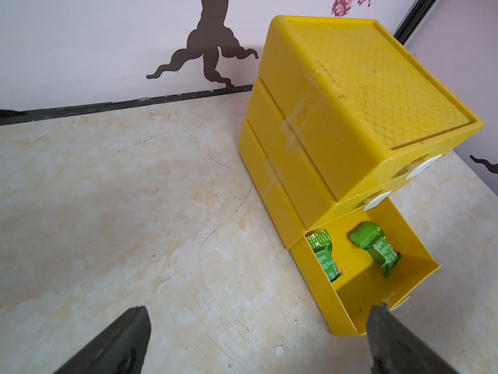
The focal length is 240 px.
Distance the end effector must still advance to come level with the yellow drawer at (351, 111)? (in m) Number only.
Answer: 0.156
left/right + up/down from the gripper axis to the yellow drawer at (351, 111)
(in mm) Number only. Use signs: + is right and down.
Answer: [+89, -48]
